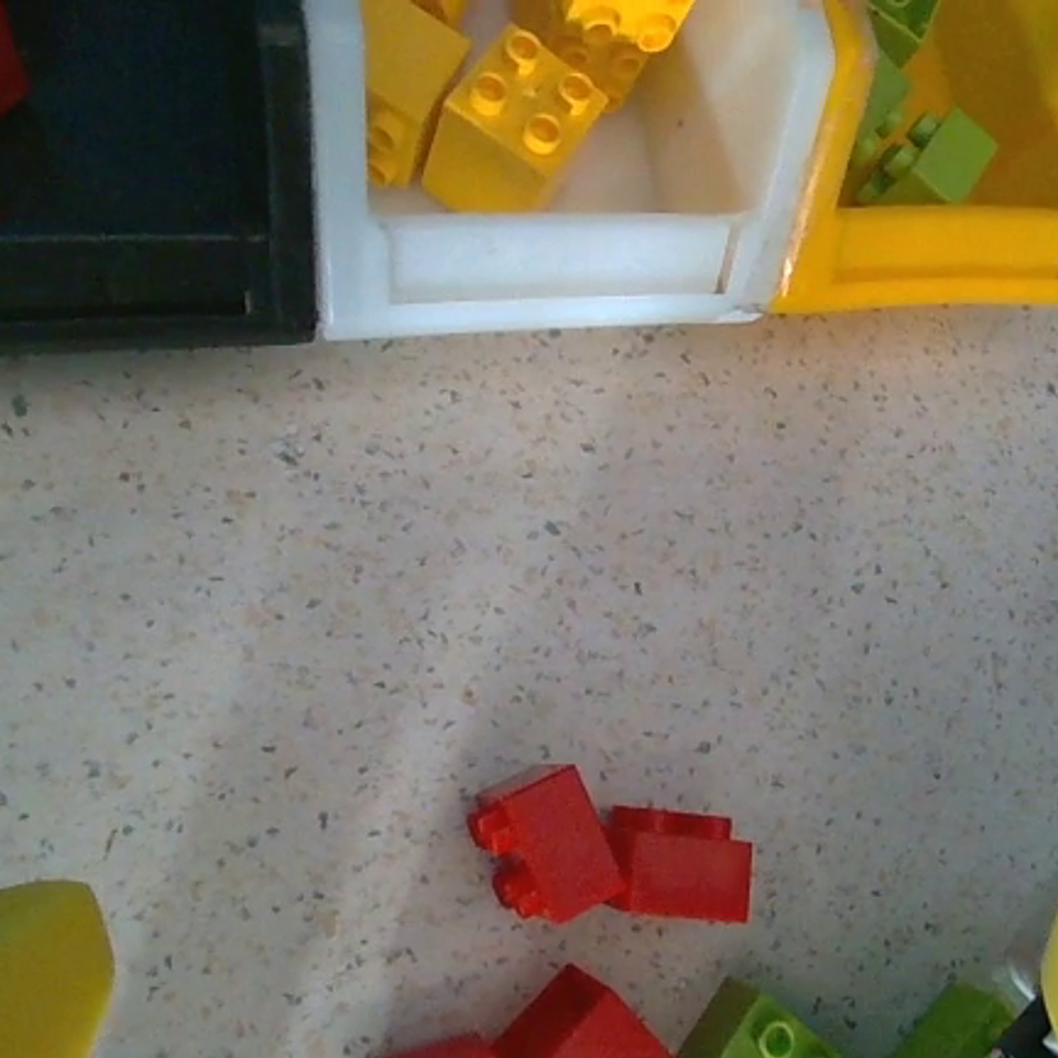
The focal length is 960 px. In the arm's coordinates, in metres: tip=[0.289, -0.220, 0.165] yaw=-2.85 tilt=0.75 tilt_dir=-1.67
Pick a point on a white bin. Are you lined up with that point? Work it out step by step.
White bin: pixel (562, 246)
Spot straight below the gripper: (372, 845)
Offset right in the picture ≈ 0.033 m
Offset up in the picture ≈ 0.145 m
Picture right, in the arm's axes = (cos(yaw), sin(yaw)) = (cos(-2.85), sin(-2.85)) = (-0.958, -0.287)
Picture up, in the arm's axes = (-sin(yaw), cos(yaw)) = (0.287, -0.958)
Move = offset right · picture right + offset up · picture up = 0.033 · (-0.958, -0.287) + 0.145 · (0.287, -0.958) = (0.010, -0.148) m
Goal = tip + move = (0.289, -0.220) + (0.010, -0.148) = (0.299, -0.368) m
Length of the move = √(0.010² + (-0.148)²) = 0.148 m
Lined up (within 0.02 m)? 0.148 ≥ 0.02, so no
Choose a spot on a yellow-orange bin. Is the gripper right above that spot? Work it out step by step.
Yellow-orange bin: pixel (1049, 121)
Spot straight below the gripper: (372, 845)
Offset right in the picture ≈ 0.195 m
Offset up in the picture ≈ 0.220 m
Picture right, in the arm's axes = (cos(yaw), sin(yaw)) = (cos(-2.85), sin(-2.85)) = (-0.958, -0.287)
Picture up, in the arm's axes = (-sin(yaw), cos(yaw)) = (0.287, -0.958)
Move = offset right · picture right + offset up · picture up = 0.195 · (-0.958, -0.287) + 0.220 · (0.287, -0.958) = (-0.124, -0.267) m
Goal = tip + move = (0.289, -0.220) + (-0.124, -0.267) = (0.165, -0.487) m
Length of the move = √((-0.124)² + (-0.267)²) = 0.294 m
Lined up (within 0.02 m)? 0.294 ≥ 0.02, so no
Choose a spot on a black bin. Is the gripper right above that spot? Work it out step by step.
Black bin: pixel (45, 273)
Spot straight below the gripper: (372, 845)
Offset right in the picture ≈ -0.079 m
Offset up in the picture ≈ 0.120 m
Picture right, in the arm's axes = (cos(yaw), sin(yaw)) = (cos(-2.85), sin(-2.85)) = (-0.958, -0.287)
Picture up, in the arm's axes = (-sin(yaw), cos(yaw)) = (0.287, -0.958)
Move = offset right · picture right + offset up · picture up = -0.079 · (-0.958, -0.287) + 0.120 · (0.287, -0.958) = (0.110, -0.092) m
Goal = tip + move = (0.289, -0.220) + (0.110, -0.092) = (0.399, -0.312) m
Length of the move = √(0.110² + (-0.092)²) = 0.143 m
Lined up (within 0.02 m)? 0.143 ≥ 0.02, so no
